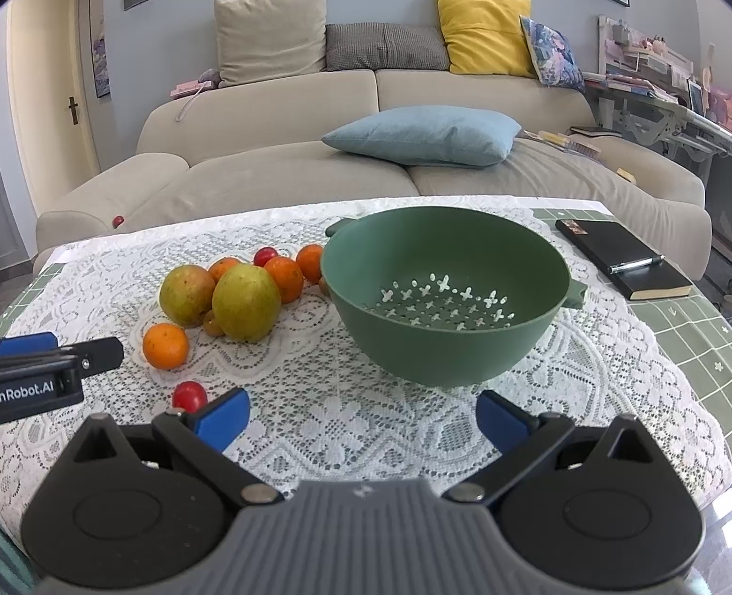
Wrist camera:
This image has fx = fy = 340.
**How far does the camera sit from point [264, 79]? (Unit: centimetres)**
114.8 cm

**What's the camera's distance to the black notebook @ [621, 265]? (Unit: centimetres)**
36.5 cm

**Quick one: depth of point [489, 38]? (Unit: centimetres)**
107.9 cm

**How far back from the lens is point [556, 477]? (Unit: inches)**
2.2 in

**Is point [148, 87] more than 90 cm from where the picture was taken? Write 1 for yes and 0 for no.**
1

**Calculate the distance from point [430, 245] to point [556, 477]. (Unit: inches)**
12.6 in

